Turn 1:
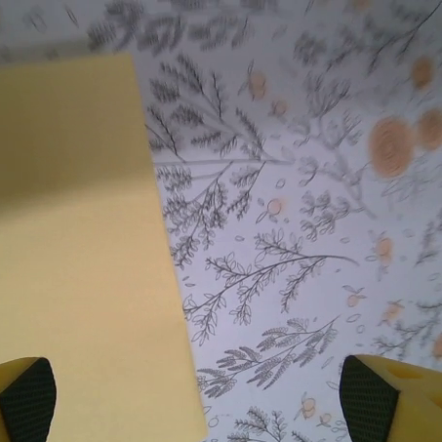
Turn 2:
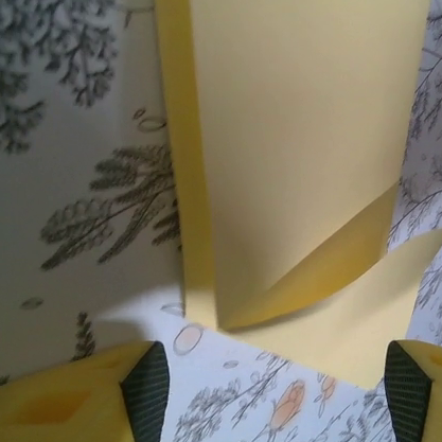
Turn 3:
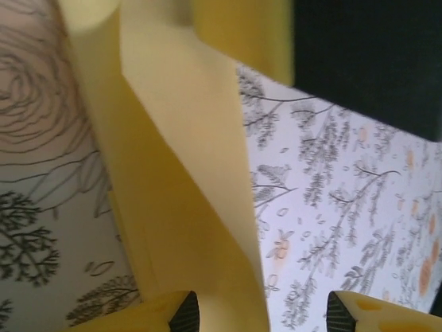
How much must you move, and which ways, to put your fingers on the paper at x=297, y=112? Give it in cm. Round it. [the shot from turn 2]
1 right, then 5 up, then 4 forward
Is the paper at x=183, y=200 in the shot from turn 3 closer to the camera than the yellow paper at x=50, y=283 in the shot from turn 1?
Yes.
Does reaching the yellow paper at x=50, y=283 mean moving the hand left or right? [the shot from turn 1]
left
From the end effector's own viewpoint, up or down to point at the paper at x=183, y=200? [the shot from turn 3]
up
